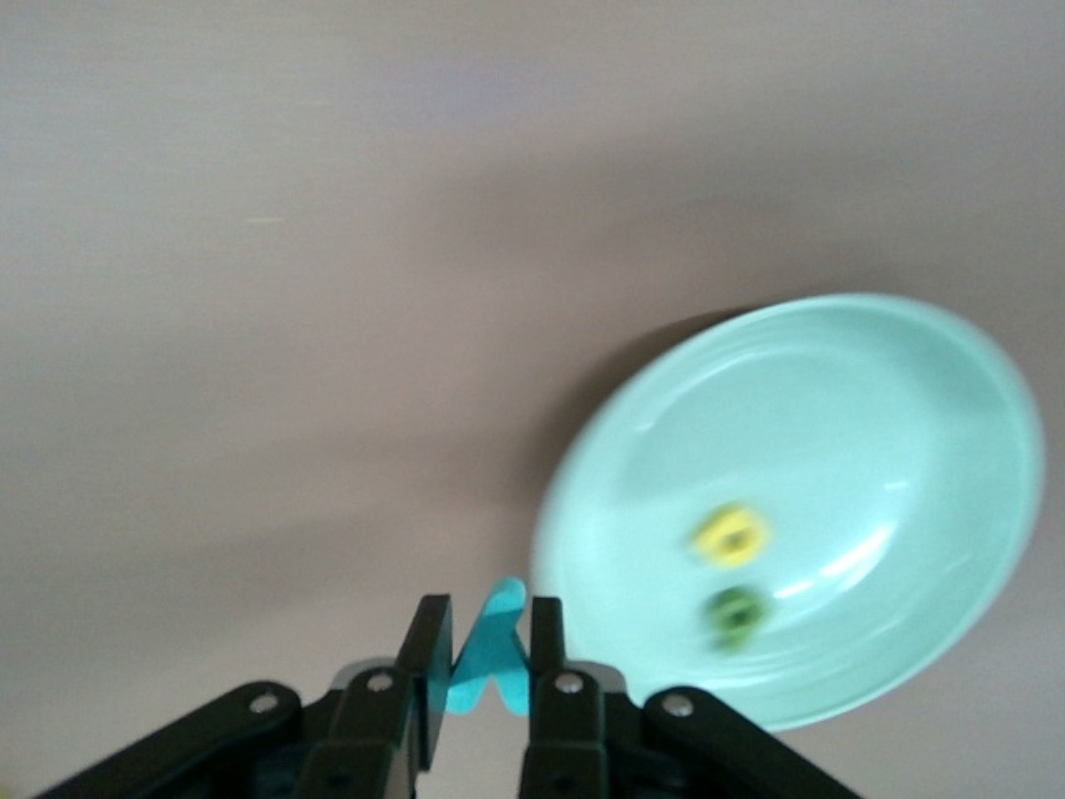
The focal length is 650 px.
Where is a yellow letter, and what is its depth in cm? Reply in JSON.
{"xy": [731, 533], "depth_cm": 27.0}
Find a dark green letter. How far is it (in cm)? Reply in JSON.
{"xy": [731, 615], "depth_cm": 28.7}
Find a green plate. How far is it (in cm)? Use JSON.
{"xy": [866, 418], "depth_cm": 26.0}
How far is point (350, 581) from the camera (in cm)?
26.8
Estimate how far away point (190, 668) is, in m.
0.275
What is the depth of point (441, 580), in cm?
27.2
